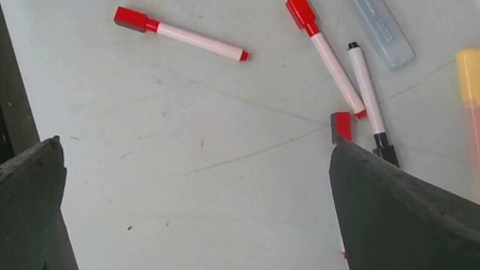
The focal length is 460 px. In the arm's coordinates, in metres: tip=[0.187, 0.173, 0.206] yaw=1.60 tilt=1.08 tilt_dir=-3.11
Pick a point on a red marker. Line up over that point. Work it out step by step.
Red marker: at (300, 9)
Going straight down, the gripper lands at: (197, 168)
Error right in the image ≈ 0.079 m
Error up in the image ≈ 0.119 m
Image right, in the arm's axes = (cos(yaw), sin(yaw)) = (cos(1.60), sin(1.60)) = (-0.029, 1.000)
Image up, in the arm's axes = (-sin(yaw), cos(yaw)) = (-1.000, -0.029)
Move = error right · image right + error up · image up = 0.079 · (-0.029, 1.000) + 0.119 · (-1.000, -0.029) = (-0.121, 0.076) m
Target = tip + move = (0.187, 0.173) + (-0.121, 0.076) = (0.066, 0.249) m
Distance to move = √((-0.121)² + 0.076²) = 0.143 m
Lined up before the move (within 0.02 m)? 0.143 ≥ 0.02, so no
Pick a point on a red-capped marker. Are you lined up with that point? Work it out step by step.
Red-capped marker: at (132, 19)
Going straight down, the gripper lands at: (197, 168)
Error right in the image ≈ -0.049 m
Error up in the image ≈ 0.109 m
Image right, in the arm's axes = (cos(yaw), sin(yaw)) = (cos(1.60), sin(1.60)) = (-0.029, 1.000)
Image up, in the arm's axes = (-sin(yaw), cos(yaw)) = (-1.000, -0.029)
Move = error right · image right + error up · image up = -0.049 · (-0.029, 1.000) + 0.109 · (-1.000, -0.029) = (-0.108, -0.052) m
Target = tip + move = (0.187, 0.173) + (-0.108, -0.052) = (0.079, 0.121) m
Distance to move = √((-0.108)² + (-0.052)²) = 0.120 m
Lined up (within 0.02 m)? 0.120 ≥ 0.02, so no
